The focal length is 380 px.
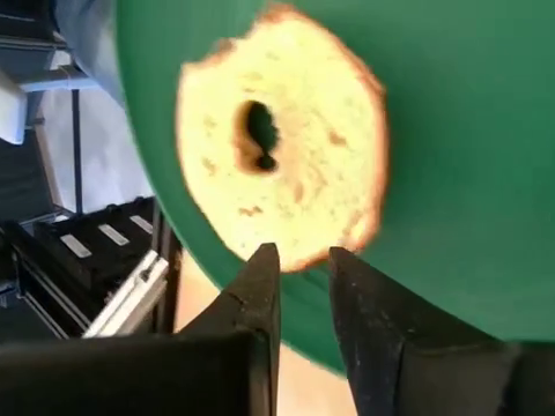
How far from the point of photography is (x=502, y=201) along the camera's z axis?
12.7 centimetres

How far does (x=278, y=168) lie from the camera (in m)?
0.140

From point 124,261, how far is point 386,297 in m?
0.323

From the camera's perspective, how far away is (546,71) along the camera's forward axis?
115mm

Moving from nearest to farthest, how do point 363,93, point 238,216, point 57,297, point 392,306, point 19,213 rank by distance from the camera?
point 392,306 → point 363,93 → point 238,216 → point 57,297 → point 19,213

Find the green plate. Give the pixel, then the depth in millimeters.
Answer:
[481, 150], 129 millimeters

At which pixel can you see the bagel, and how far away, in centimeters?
(279, 156), 13.8 centimeters

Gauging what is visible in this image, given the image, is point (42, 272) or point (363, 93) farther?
point (42, 272)

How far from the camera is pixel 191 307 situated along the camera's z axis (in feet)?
0.835

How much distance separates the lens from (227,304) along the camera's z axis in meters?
0.069

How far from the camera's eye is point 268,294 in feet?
0.245

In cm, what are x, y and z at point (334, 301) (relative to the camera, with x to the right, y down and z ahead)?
(1.5, 2.4, 9.8)

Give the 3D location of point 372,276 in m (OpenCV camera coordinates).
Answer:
(0.022, 0.016, 0.087)

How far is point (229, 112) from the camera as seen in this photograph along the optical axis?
143mm

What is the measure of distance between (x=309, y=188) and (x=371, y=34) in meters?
0.063

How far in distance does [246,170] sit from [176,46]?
0.079m

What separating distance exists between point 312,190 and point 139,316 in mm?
176

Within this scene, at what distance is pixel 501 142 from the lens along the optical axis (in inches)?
4.94
